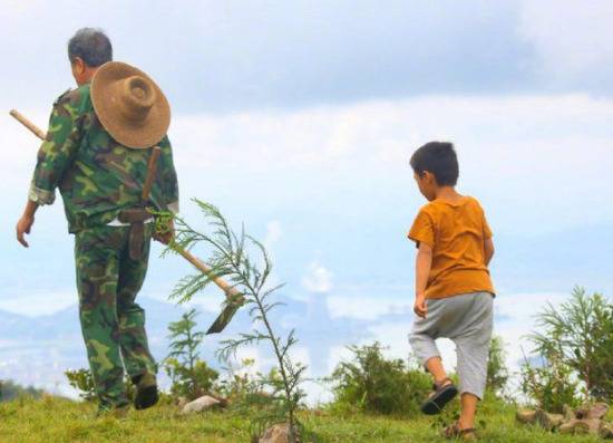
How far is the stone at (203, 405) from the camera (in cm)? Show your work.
Opposite edges: (181, 412), (217, 398)
Actual size ~ 33.1 cm
Size in pixels = sqrt((217 - 181)**2 + (412 - 398)**2) = 39 px
Focal length ~ 1670 px
Distance = focal length * actual size / size in pixels = 1670 * 33.1 / 39 = 1417.4 cm
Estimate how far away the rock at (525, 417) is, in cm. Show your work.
Opposite edges: (515, 416), (535, 416)
Actual size ~ 15.5 cm
Size in pixels = 535 - 515 = 20 px
Distance = focal length * actual size / size in pixels = 1670 * 15.5 / 20 = 1294.2 cm
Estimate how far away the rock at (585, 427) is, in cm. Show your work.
Opposite edges: (563, 425), (602, 425)
Actual size ~ 27.9 cm
Size in pixels = 602 - 563 = 39 px
Distance = focal length * actual size / size in pixels = 1670 * 27.9 / 39 = 1194.7 cm
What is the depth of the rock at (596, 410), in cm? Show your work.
Opposite edges: (588, 409), (608, 409)
Actual size ~ 15.5 cm
Size in pixels = 608 - 588 = 20 px
Distance = focal length * actual size / size in pixels = 1670 * 15.5 / 20 = 1294.2 cm
